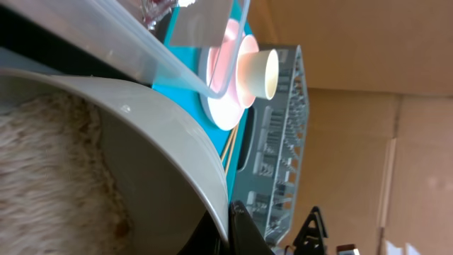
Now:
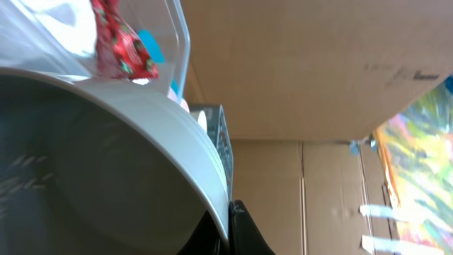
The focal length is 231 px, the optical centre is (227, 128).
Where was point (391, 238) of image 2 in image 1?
out of view
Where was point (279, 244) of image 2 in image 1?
[353, 205]
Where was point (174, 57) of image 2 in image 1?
out of view
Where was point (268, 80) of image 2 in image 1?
[366, 10]
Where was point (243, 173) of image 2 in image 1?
[319, 126]
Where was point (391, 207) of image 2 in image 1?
out of view
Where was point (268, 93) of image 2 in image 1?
[363, 30]
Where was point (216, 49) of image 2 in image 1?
out of view
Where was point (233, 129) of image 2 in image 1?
[312, 76]
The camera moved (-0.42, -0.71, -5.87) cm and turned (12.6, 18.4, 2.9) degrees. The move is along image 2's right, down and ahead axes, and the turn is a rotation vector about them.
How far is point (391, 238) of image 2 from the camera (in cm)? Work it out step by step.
In image 1: out of view, so can't triangulate
Depth ≈ 106.8 cm
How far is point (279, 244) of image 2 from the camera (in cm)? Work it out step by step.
In image 1: (353, 205)
Lens distortion: small
Without the rotation = (353, 205) rotated by (-12.6, -18.4, -2.9) degrees = (280, 249)
Disparity in y = 249 − 244 = 5 px, too small to triangulate
Depth ≈ 112.2 cm
